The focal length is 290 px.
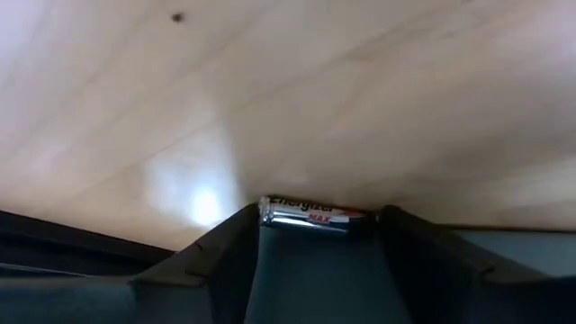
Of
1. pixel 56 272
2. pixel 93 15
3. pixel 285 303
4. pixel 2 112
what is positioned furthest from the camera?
pixel 56 272

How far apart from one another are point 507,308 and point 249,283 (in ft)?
0.228

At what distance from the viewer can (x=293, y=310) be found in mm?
102

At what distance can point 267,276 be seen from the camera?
110 mm

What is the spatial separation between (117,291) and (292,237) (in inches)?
3.46

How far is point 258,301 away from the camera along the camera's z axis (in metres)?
0.104

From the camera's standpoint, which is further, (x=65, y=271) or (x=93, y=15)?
(x=65, y=271)

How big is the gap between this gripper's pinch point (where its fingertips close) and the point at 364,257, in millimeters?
26

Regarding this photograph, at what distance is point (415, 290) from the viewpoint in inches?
3.09

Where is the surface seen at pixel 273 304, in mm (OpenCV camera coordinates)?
(-6, 50, 103)

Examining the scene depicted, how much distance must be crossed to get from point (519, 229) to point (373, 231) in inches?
2.51

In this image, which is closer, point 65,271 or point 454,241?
point 454,241

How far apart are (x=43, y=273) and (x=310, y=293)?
14.0 cm

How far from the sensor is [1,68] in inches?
2.37

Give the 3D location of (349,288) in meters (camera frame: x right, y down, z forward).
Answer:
(0.022, 0.045, 0.106)

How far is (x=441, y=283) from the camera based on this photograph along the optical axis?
0.068m

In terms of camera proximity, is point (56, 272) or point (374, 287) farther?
point (56, 272)

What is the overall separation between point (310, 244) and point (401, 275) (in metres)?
0.040

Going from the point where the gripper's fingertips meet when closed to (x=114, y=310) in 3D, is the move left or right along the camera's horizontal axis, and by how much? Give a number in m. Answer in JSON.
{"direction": "left", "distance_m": 0.032}

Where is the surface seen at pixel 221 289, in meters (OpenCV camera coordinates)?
(-0.015, 0.029, 0.066)

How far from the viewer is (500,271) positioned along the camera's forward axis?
0.199ft

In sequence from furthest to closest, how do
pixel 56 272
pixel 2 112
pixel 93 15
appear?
pixel 56 272 → pixel 2 112 → pixel 93 15

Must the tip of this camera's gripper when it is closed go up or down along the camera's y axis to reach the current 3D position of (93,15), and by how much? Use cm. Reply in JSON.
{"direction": "up", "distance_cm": 4.4}

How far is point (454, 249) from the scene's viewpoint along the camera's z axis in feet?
0.231

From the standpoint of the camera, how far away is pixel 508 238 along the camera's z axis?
4.70 inches

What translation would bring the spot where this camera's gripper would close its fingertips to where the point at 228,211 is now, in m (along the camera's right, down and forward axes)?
(-0.034, 0.000, 0.004)

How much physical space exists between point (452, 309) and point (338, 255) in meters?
0.053
